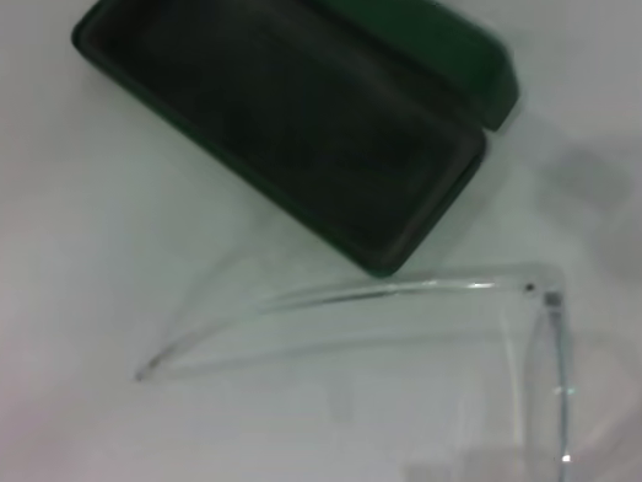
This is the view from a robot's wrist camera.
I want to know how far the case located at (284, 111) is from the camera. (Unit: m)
0.282 m
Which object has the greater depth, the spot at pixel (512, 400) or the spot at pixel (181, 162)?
the spot at pixel (181, 162)
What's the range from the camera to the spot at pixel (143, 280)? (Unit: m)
0.280 m
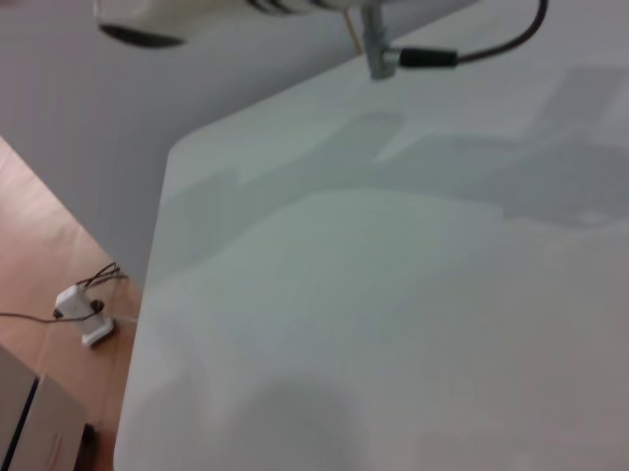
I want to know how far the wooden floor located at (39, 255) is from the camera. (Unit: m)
2.266 m
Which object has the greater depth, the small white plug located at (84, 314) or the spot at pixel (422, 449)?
the small white plug located at (84, 314)
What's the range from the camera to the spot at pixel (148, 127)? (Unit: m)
0.642 m
